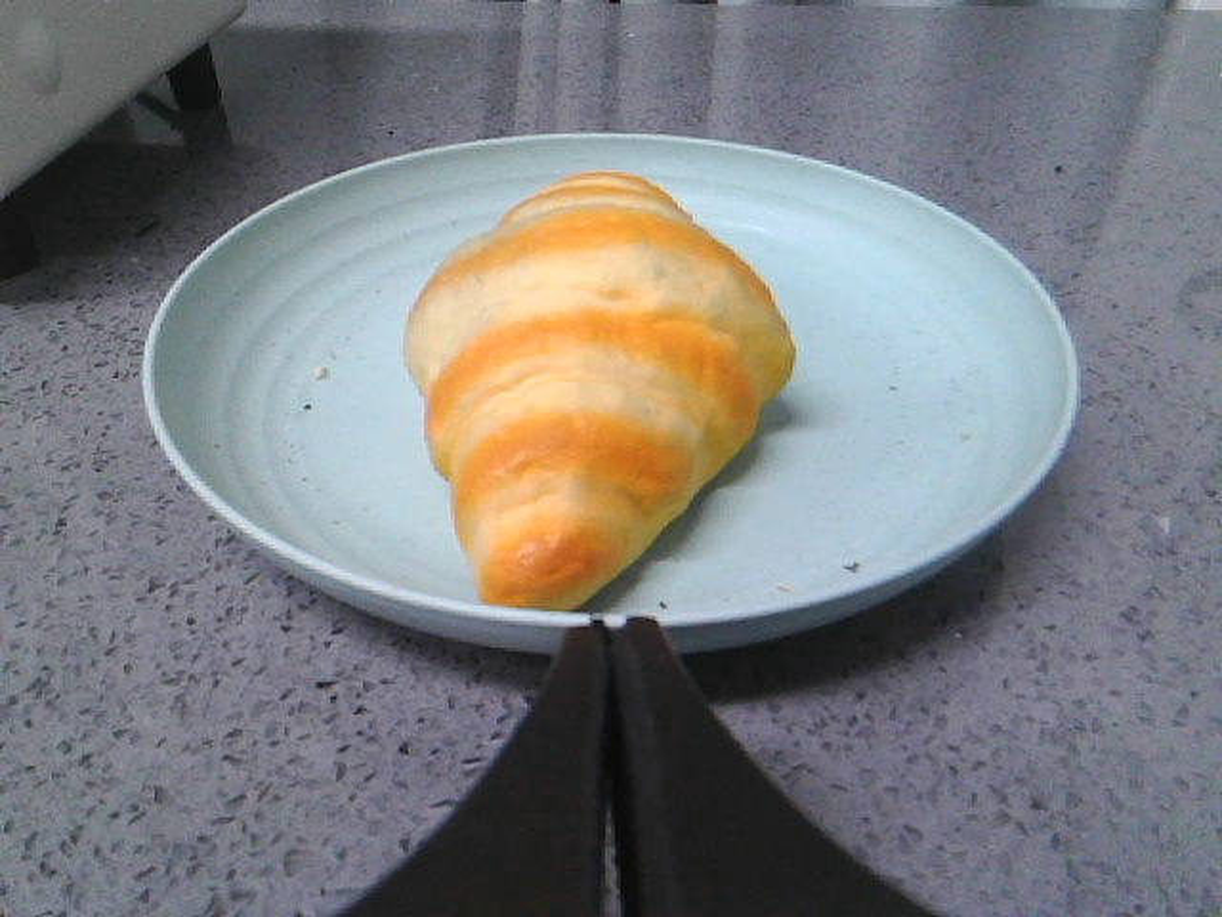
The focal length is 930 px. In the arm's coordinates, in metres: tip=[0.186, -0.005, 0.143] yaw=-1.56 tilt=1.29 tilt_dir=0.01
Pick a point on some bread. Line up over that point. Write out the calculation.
Bread: pixel (594, 373)
Where the gripper would land: (627, 857)
Gap right in the picture: about -0.004 m
Gap up in the picture: about 0.073 m
Picture right, in the arm's axes = (cos(yaw), sin(yaw)) = (cos(-1.56), sin(-1.56)) = (0.011, -1.000)
Picture up, in the arm's axes = (-sin(yaw), cos(yaw)) = (1.000, 0.011)
Move = gap right * picture right + gap up * picture up = -0.004 * (0.011, -1.000) + 0.073 * (1.000, 0.011) = (0.073, 0.005) m
Target = tip + move = (0.186, -0.005) + (0.073, 0.005) = (0.259, 0.000) m
Length of the move = sqrt(0.073^2 + 0.005^2) = 0.073 m
Lined up already (within 0.02 m)? 0.073 >= 0.02, so no
